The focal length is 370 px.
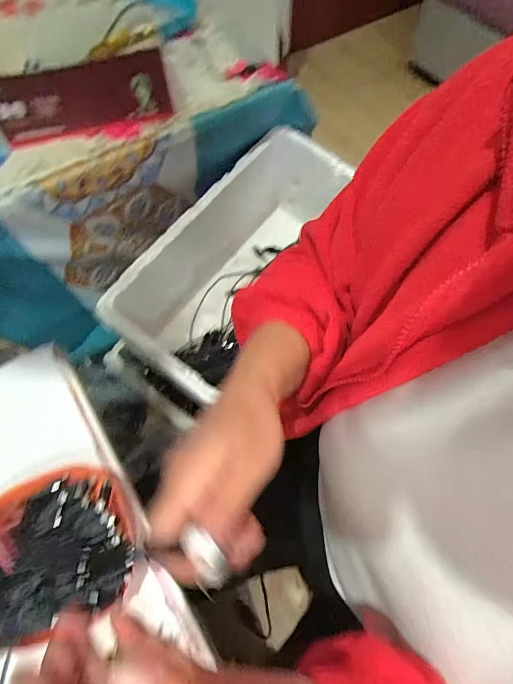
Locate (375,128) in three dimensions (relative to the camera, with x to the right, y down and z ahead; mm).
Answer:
(483, -856, 1567)

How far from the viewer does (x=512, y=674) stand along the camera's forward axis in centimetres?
16.1

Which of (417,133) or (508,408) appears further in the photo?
(417,133)

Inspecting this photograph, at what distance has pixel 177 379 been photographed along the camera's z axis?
1.957 ft

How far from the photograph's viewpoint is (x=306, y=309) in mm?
305

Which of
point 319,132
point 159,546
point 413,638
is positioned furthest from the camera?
point 319,132

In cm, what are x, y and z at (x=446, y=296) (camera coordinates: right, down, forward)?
(9.2, -2.1, 18.0)

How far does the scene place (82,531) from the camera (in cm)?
31.5

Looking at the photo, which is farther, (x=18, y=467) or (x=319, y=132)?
(x=319, y=132)

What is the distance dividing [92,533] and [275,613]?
596mm

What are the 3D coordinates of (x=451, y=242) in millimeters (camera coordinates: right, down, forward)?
(102, -51, 197)

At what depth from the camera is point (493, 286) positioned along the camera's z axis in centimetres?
16.7

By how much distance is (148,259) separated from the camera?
2.131 ft

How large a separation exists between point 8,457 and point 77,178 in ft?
1.31

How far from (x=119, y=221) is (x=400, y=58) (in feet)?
4.19

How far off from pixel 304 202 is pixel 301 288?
58.2cm

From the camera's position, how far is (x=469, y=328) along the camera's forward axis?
17.9cm

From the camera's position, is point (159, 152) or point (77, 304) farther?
point (77, 304)

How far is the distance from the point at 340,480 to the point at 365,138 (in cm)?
167.7

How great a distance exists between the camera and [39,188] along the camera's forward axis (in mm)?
541

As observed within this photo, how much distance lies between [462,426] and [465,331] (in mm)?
47

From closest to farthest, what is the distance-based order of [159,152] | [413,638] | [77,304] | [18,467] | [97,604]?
[413,638] → [97,604] → [18,467] → [159,152] → [77,304]

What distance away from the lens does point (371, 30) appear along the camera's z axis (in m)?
1.34
